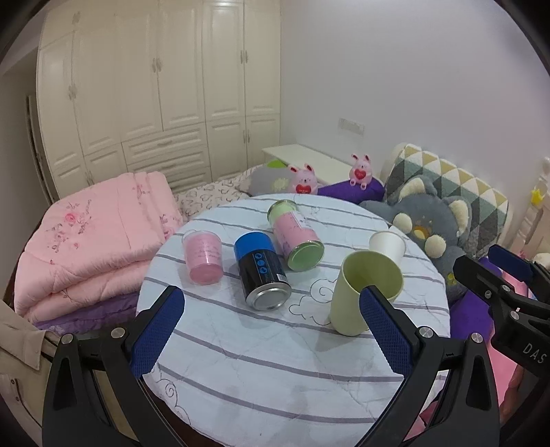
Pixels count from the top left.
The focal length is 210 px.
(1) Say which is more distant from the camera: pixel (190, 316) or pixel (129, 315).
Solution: pixel (129, 315)
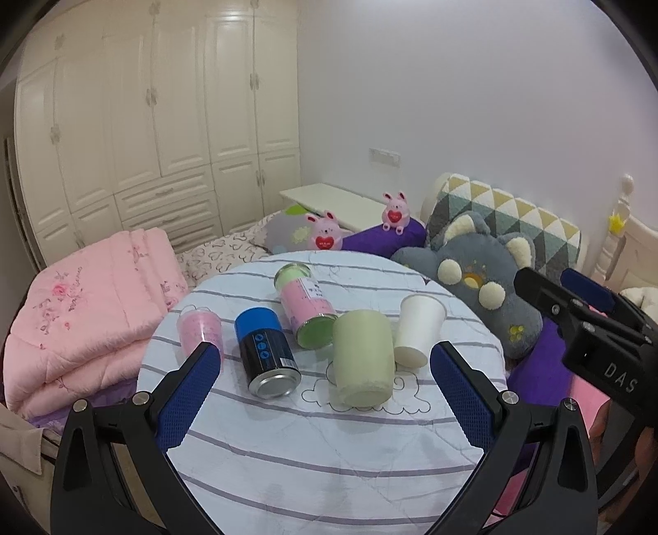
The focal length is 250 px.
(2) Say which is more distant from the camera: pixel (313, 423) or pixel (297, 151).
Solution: pixel (297, 151)
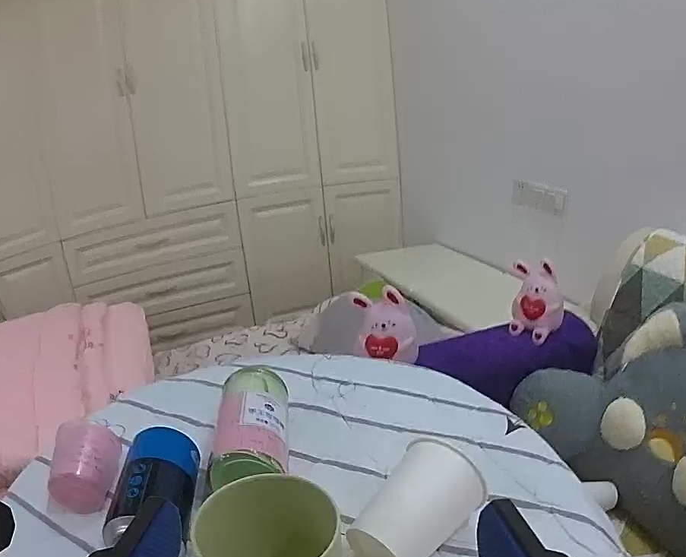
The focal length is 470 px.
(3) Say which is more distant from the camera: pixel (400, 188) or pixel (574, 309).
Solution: pixel (400, 188)
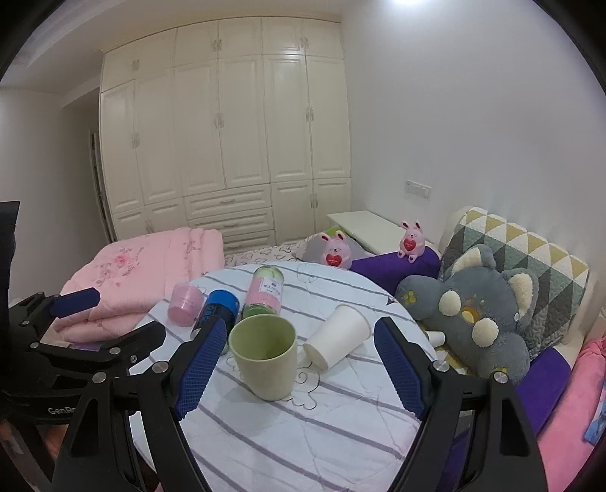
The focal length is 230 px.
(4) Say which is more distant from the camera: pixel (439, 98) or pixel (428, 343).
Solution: pixel (439, 98)
